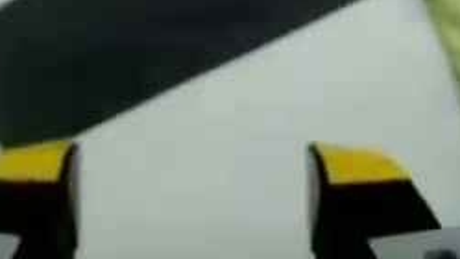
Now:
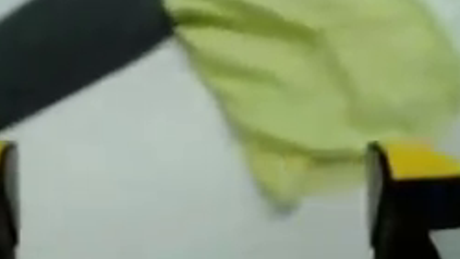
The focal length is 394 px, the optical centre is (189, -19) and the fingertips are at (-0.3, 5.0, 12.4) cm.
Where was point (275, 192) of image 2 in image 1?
out of view
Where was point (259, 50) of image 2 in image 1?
out of view
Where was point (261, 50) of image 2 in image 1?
out of view
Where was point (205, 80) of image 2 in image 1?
[441, 32]
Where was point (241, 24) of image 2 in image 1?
out of view
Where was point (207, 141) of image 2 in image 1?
[435, 104]
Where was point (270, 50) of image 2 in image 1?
out of view
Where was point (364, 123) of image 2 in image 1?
out of view
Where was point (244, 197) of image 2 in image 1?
out of view
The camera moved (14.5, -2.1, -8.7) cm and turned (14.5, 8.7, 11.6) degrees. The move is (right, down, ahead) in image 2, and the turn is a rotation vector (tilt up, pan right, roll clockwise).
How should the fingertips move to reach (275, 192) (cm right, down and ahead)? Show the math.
In image 1: out of view, so can't triangulate
Depth by eye ≈ 26.6 cm
Right of the camera ≈ 6.5 cm
Down from the camera ≈ 16.1 cm
From the fingertips = (right, down, depth) - fingertips = (6.5, 16.1, 26.6) - (-0.3, 5.0, 12.4) = (6.8, 11.1, 14.2) cm
Between the fingers? no
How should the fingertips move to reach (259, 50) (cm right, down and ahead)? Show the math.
In image 1: out of view, so can't triangulate
Depth by eye ≈ 36.5 cm
Right of the camera ≈ 6.6 cm
Down from the camera ≈ 6.5 cm
From the fingertips = (right, down, depth) - fingertips = (6.6, 6.5, 36.5) - (-0.3, 5.0, 12.4) = (6.9, 1.5, 24.1) cm
Between the fingers? no
